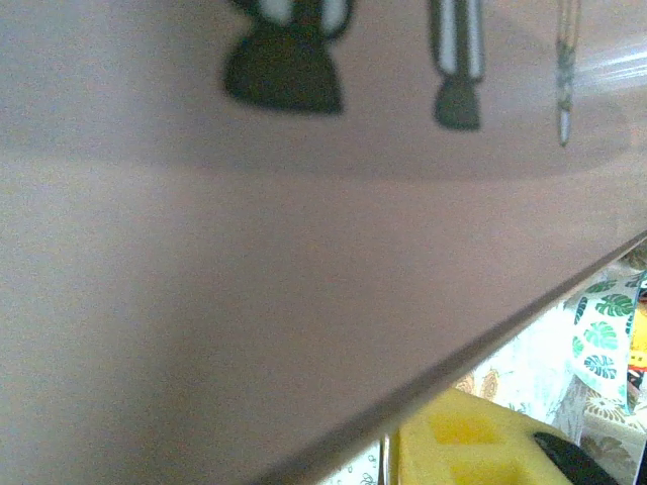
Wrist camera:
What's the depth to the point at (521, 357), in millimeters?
Approx. 287 millimeters.
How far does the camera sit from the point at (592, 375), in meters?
Approx. 0.321 meters.
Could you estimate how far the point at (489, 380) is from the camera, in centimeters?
Approx. 25.0 centimeters.
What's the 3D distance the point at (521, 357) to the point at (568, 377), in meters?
Approx. 0.157 meters.
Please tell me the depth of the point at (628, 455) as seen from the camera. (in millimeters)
Approx. 470 millimeters.
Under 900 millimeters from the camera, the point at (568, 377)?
Yes.
